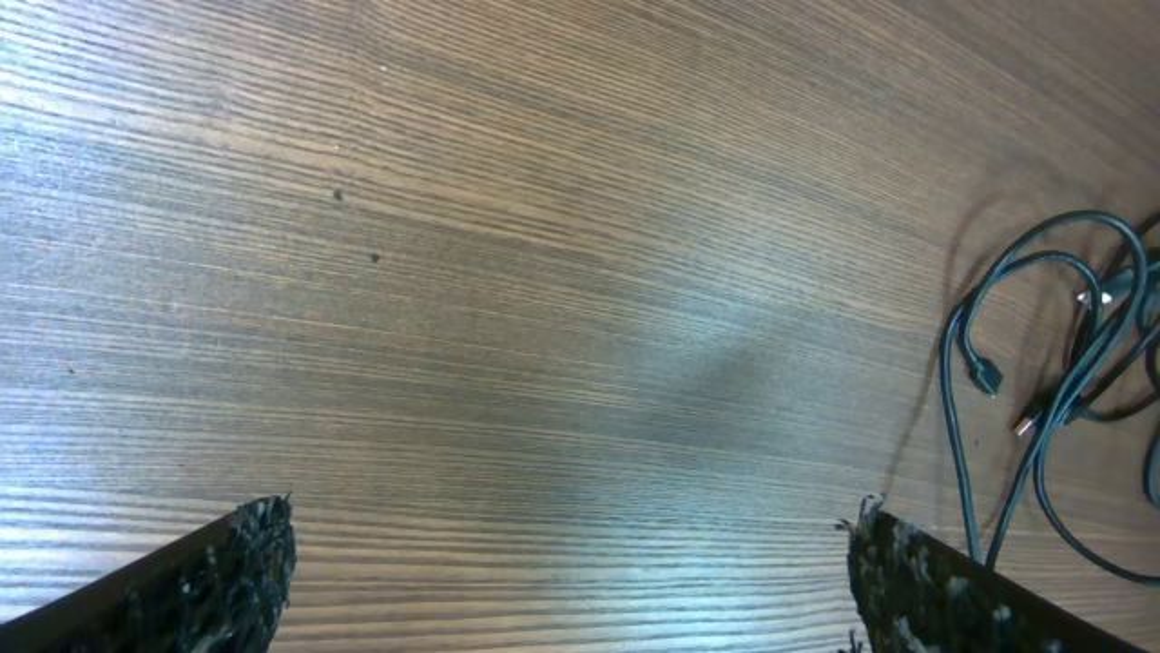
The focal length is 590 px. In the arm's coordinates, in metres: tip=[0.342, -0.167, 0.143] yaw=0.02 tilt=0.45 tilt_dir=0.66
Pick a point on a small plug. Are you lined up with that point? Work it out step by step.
Small plug: at (985, 372)
Spot straight below the gripper: (438, 340)
Error right in the image ≈ 0.327 m
Error up in the image ≈ -0.041 m
Image right, in the arm's axes = (cos(yaw), sin(yaw)) = (cos(0.02), sin(0.02)) = (1.000, 0.020)
Image up, in the arm's axes = (-sin(yaw), cos(yaw)) = (-0.020, 1.000)
Move = error right × image right + error up × image up = 0.327 × (1.000, 0.020) + (-0.041) × (-0.020, 1.000) = (0.328, -0.034) m
New position = tip + move = (0.342, -0.167) + (0.328, -0.034) = (0.670, -0.201) m
Distance to move = √(0.328² + (-0.034)²) = 0.330 m
Lined up (within 0.02 m)? 0.330 ≥ 0.02, so no
